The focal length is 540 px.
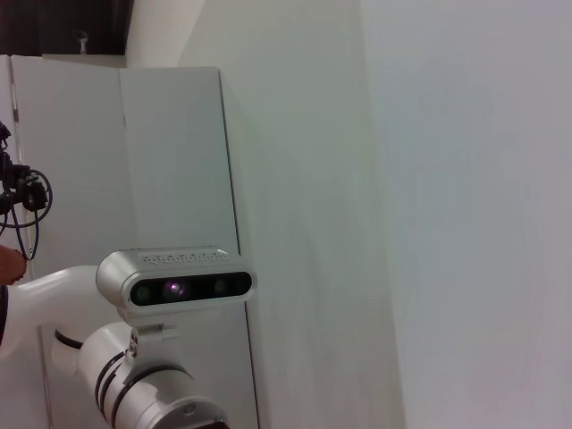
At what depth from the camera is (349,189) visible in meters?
1.072

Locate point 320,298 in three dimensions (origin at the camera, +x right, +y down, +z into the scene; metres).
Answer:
(0.064, 0.190, 1.237)

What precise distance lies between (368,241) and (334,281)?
0.177 meters

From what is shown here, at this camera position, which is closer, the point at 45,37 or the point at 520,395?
the point at 520,395

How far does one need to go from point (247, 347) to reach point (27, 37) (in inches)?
121.06

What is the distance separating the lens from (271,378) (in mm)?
1567

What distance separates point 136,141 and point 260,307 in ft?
2.053

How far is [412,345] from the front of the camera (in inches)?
30.14

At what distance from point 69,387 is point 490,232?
150.7 centimetres

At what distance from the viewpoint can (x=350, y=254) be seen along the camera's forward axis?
109.8 centimetres

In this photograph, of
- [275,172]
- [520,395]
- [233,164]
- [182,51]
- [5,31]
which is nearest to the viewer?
[520,395]

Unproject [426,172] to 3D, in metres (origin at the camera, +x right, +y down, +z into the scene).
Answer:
(0.173, -0.056, 0.696)

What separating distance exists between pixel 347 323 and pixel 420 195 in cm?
49.5

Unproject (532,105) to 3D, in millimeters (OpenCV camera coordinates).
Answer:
(234, -108, 533)

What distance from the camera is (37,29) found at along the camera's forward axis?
3.715m

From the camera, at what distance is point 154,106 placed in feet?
5.483

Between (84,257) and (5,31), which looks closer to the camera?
(84,257)

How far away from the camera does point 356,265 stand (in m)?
1.081

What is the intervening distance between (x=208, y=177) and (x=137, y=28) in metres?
1.735

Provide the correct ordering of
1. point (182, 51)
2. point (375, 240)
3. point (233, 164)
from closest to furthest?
1. point (375, 240)
2. point (233, 164)
3. point (182, 51)

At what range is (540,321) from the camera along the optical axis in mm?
548

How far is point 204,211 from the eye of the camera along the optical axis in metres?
1.677

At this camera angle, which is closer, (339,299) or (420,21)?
(420,21)
